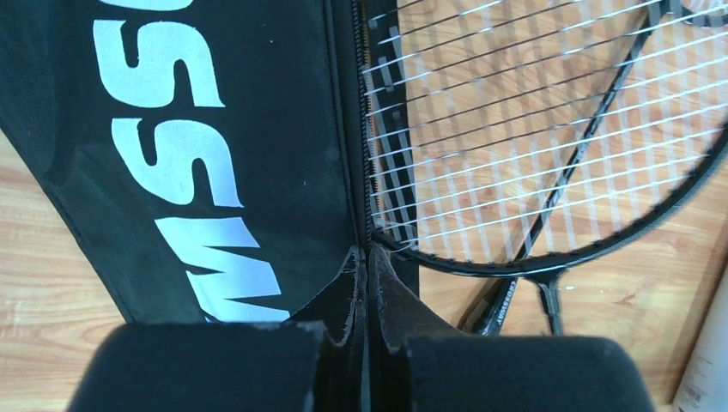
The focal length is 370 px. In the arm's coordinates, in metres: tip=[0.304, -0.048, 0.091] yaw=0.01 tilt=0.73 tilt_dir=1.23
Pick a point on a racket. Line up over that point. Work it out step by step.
Racket: pixel (544, 103)
Spot straight below the gripper: (334, 218)
Offset right in the image ≈ 0.154 m
Offset up in the image ≈ 0.069 m
Image right, in the arm's axes = (cos(yaw), sin(yaw)) = (cos(0.01), sin(0.01)) = (1.000, 0.010)
Image up, in the arm's axes = (-sin(yaw), cos(yaw)) = (-0.010, 1.000)
Move = offset right × image right + offset up × image up = 0.154 × (1.000, 0.010) + 0.069 × (-0.010, 1.000) = (0.153, 0.071) m
Goal = tip + move = (0.304, -0.048) + (0.153, 0.071) = (0.457, 0.023) m
Distance to move = √(0.153² + 0.071²) = 0.169 m
Lined up before moving (within 0.02 m)? 0.169 ≥ 0.02, so no
